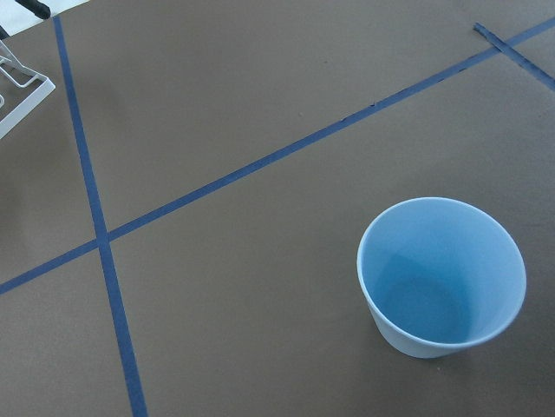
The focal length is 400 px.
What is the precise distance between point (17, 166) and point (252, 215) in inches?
10.48

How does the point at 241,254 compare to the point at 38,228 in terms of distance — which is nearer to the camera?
the point at 241,254

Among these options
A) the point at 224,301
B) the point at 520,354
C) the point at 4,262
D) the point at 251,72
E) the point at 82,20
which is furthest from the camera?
the point at 82,20

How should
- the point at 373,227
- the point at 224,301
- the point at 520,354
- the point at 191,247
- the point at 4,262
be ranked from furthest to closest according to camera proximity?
the point at 4,262 → the point at 191,247 → the point at 224,301 → the point at 520,354 → the point at 373,227

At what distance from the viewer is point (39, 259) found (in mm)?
348

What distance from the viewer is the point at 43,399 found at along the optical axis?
0.284 metres

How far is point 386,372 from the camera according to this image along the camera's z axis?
0.251 meters

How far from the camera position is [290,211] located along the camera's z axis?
1.064 ft

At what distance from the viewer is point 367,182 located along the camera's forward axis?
32.4 cm

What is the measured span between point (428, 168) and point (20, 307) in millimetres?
348

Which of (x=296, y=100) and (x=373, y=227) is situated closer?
(x=373, y=227)

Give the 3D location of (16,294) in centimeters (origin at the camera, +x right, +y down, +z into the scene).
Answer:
(-21.8, 6.9, 33.4)

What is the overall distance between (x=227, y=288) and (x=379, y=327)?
0.114 meters

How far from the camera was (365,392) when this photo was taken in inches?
9.76

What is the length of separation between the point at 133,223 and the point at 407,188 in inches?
9.02

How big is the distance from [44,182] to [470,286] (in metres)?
0.384

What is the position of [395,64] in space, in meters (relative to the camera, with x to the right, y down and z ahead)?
(0.112, -0.139, 0.385)

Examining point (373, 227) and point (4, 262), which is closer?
point (373, 227)

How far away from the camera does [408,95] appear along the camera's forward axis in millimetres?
362

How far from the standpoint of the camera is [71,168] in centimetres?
39.7

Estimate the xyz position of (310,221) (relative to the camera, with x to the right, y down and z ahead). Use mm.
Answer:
(26, 9, 316)

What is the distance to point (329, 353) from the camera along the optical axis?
0.264m

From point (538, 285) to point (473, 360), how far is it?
67mm
